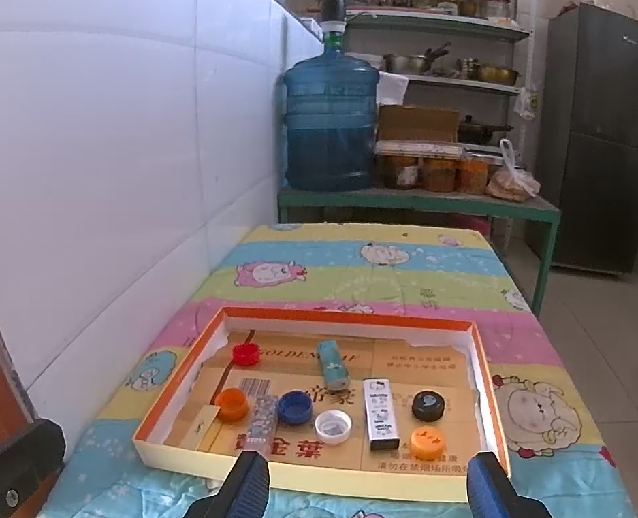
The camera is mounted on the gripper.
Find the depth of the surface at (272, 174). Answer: approx. 112.4 centimetres
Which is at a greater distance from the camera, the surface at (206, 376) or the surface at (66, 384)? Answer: the surface at (206, 376)
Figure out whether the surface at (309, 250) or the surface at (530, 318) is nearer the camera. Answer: the surface at (530, 318)
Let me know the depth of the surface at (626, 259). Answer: approx. 191.2 centimetres
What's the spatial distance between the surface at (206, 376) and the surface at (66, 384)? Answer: approx. 14.9 centimetres
